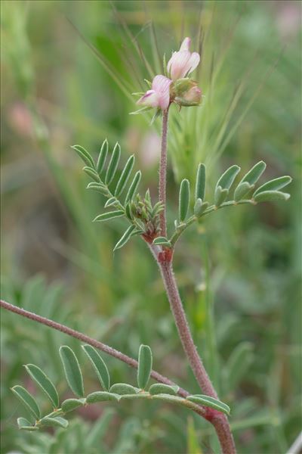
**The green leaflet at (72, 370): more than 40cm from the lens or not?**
no

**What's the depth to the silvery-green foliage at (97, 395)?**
approx. 21.8cm

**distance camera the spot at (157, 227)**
approx. 22.0cm

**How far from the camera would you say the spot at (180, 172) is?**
approx. 27.8cm

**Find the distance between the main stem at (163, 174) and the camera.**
approx. 21.8cm

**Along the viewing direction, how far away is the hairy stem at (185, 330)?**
approx. 22.5cm

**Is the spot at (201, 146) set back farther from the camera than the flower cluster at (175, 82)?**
yes

